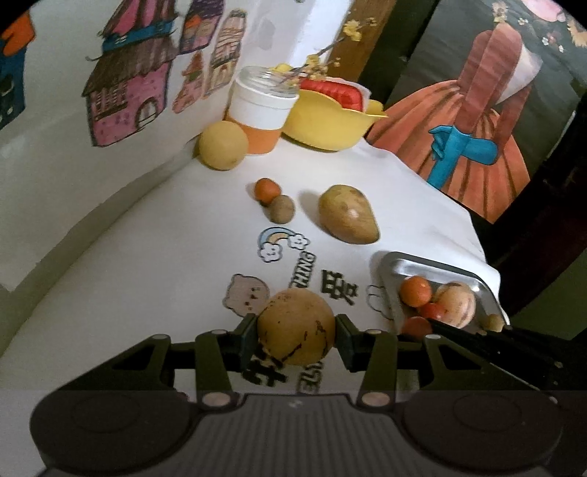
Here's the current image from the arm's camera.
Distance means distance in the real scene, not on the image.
Operator: How far is the spot at pixel column 171, row 140 to the spot at pixel column 81, row 208?
Robot: My estimate is 4.2 inches.
Operator: Which is closer to the camera if you compare the spot at pixel column 280, row 283 and the spot at pixel column 119, row 264?
Robot: Closer: the spot at pixel column 119, row 264
Operator: Straight-line distance, the spot at pixel column 376, row 153 to the spot at pixel column 280, row 283?
Robot: My estimate is 16.8 inches.
Operator: What distance is there between the spot at pixel column 258, row 214 and the spot at pixel column 473, row 211?
Robot: Around 35.2 inches, point to point.
Operator: The spot at pixel column 171, row 140 and the spot at pixel column 258, row 214: which of them is farther from the lens?
Robot: It would be the spot at pixel column 258, row 214.
Operator: What's the range from the camera to the spot at pixel column 376, row 153?
Robot: The spot at pixel column 376, row 153 sits about 20.8 inches away.
